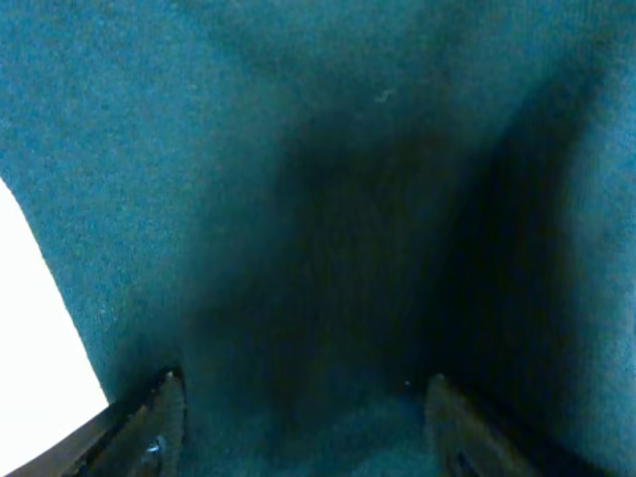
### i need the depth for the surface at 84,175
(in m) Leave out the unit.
0.082

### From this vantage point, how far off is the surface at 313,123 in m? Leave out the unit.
0.083

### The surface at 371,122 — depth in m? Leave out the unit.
0.084

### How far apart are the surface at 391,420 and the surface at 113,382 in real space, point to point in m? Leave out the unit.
0.061

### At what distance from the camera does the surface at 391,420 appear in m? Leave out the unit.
0.094

